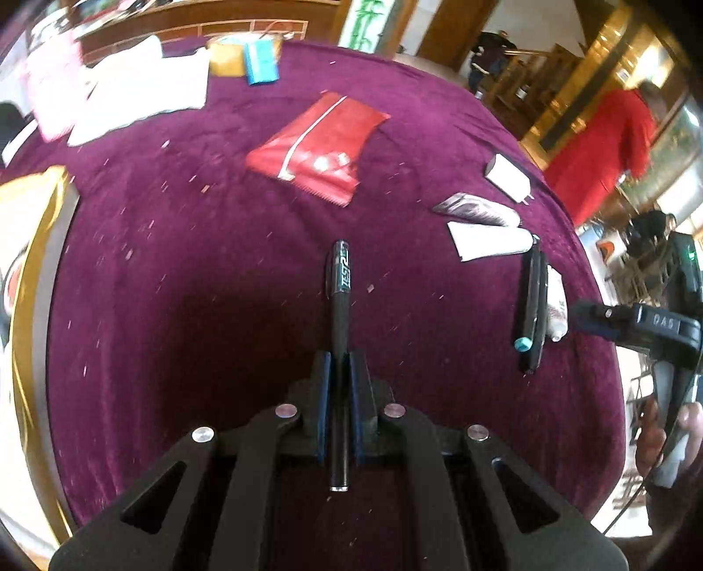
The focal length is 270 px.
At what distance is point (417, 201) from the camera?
0.223 metres

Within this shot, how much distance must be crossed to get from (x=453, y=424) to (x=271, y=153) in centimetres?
22.7

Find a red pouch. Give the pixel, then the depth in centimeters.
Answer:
(320, 145), 18.8 centimeters

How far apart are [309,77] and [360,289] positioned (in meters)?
0.330

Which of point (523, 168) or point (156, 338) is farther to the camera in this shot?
point (523, 168)

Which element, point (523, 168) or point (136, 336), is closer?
point (136, 336)

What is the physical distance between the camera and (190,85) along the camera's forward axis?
0.218 meters

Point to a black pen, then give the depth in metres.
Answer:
(340, 333), 0.127 metres

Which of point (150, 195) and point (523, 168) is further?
point (523, 168)

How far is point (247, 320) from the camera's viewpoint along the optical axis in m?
0.144

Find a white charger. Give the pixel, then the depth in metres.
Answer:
(507, 175), 0.265 metres

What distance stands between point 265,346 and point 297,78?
0.353 m

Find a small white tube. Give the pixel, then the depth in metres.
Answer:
[556, 302], 0.203 metres

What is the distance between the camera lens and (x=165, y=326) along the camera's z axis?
12.8cm

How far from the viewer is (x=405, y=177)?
235 mm

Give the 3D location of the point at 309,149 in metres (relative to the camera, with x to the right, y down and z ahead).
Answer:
(-0.022, -0.105, 0.183)

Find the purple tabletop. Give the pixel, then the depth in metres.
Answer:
(175,263), 0.145 metres

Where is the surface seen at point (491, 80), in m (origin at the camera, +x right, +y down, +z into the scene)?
(1.729, -2.365, 2.011)

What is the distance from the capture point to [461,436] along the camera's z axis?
0.068 m

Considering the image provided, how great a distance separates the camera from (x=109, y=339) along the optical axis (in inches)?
4.46

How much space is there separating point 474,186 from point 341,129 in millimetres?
167

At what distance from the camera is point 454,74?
305.0cm
